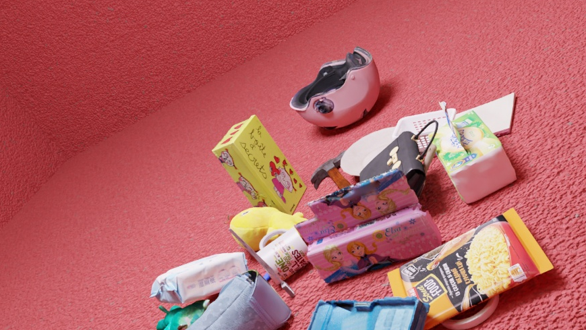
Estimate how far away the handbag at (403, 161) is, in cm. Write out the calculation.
Opposite edges: (436, 121), (417, 197)
Physical size ≈ 14.6 cm
Size in pixels = √((436 − 417)² + (197 − 121)²) = 78 px
Focal length ≈ 620 px
Depth = focal length × physical size ÷ size in pixels = 620 × 14.6 ÷ 78 = 116.1 cm
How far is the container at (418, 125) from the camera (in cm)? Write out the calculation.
Opposite edges: (394, 127), (454, 116)
Physical size ≈ 12.8 cm
Size in pixels = √((454 − 394)² + (127 − 116)²) = 61 px
Depth = focal length × physical size ÷ size in pixels = 620 × 12.8 ÷ 61 = 130.1 cm
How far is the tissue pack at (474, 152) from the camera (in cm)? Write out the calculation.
Opposite edges: (447, 115), (489, 194)
Physical size ≈ 16.1 cm
Size in pixels = √((489 − 447)² + (194 − 115)²) = 89 px
Depth = focal length × physical size ÷ size in pixels = 620 × 16.1 ÷ 89 = 112.2 cm
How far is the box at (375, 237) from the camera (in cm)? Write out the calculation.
Opposite edges: (307, 256), (427, 212)
Physical size ≈ 21.6 cm
Size in pixels = √((427 − 307)² + (256 − 212)²) = 128 px
Depth = focal length × physical size ÷ size in pixels = 620 × 21.6 ÷ 128 = 104.6 cm
